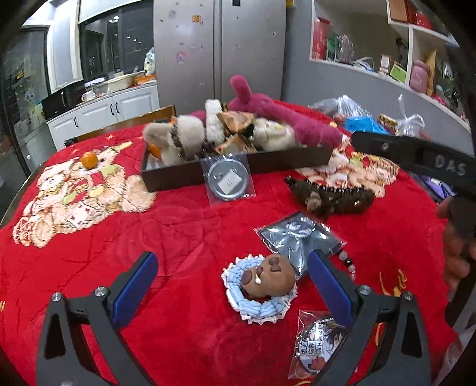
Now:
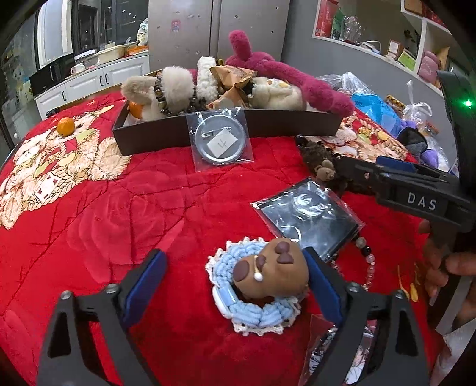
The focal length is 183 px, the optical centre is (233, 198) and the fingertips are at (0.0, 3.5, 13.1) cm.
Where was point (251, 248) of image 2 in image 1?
[253, 262]
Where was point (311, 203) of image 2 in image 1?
[300, 228]
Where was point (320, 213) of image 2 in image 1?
[307, 235]
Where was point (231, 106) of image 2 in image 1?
[235, 150]
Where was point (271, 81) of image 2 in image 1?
[268, 124]
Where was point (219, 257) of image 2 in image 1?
[230, 269]
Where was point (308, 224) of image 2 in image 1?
[297, 244]
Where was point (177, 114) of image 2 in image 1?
[193, 158]
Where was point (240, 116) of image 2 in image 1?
[243, 159]
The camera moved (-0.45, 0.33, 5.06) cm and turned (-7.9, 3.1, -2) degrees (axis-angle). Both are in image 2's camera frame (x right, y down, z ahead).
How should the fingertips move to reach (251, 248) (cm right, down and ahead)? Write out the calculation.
Same point in image 1: (253, 262)
Lens distortion: too large to triangulate
Estimated depth ≈ 11.6 cm
Right of the camera = (x - centre x) × depth / focal length = (251 - 233) × 11.6 / 183 = 1.1 cm
Down from the camera = (y - centre y) × depth / focal length = (248 - 198) × 11.6 / 183 = 3.2 cm
From the fingertips = (right, down, depth) - fingertips = (1.1, 3.2, 11.6) - (0.0, 3.5, 13.1) = (1.1, -0.3, -1.5) cm
Would the fingertips close on that exact spot? yes
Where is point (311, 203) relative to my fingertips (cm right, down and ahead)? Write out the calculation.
Same point in image 1: (300, 228)
Lens distortion: small
With the camera's turn undone = (300, 228) rotated by (7.9, -3.1, 2) degrees = (288, 204)
Shift in x = 288 - 311 = -23 px
Pixels from centre = 288 - 233 = 55 px
Depth = (focal length × move right - pixels from centre × move ahead) / shift = (183 × (-0.45) - 55 × 5.06) / (-23) = (-82.35 - 278.3) / (-23) = -360.65 / (-23) = 15.7 cm
Right of the camera ≈ 7.2 cm
Down from the camera ≈ 0.4 cm
From the fingertips = (right, down, depth) - fingertips = (7.2, 0.4, 15.7) - (0.0, 3.5, 13.1) = (7.2, -3.1, 2.6) cm
Would the fingertips close on that exact spot? no
